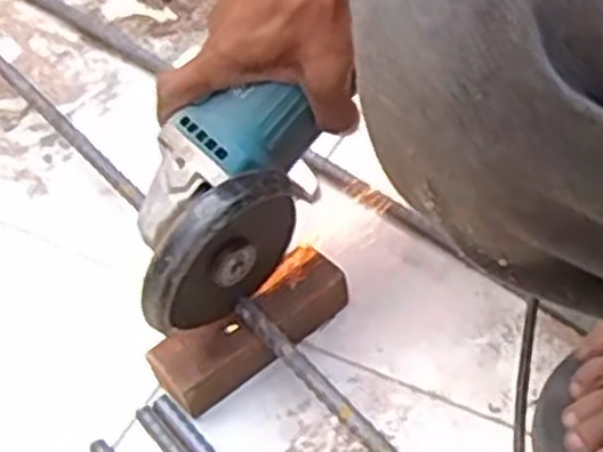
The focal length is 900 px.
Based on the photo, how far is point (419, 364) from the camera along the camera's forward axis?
562 mm

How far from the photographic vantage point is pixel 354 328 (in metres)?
0.582

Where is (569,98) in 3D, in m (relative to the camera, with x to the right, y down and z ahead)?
(0.061, -0.029, 0.201)

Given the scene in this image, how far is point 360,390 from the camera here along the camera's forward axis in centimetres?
55.1

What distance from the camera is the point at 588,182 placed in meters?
0.215

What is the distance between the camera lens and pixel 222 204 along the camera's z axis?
0.470 metres

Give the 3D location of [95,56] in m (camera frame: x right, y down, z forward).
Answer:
(-0.172, -0.142, 0.804)

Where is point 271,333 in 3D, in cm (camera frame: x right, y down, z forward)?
(-1.7, 6.5, 53.6)

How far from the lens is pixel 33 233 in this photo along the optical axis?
0.676 metres

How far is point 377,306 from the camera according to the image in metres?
0.592

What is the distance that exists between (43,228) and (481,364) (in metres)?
0.335

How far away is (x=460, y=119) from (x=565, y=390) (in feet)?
1.111

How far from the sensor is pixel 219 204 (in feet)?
1.545

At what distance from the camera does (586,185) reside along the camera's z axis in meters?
0.215
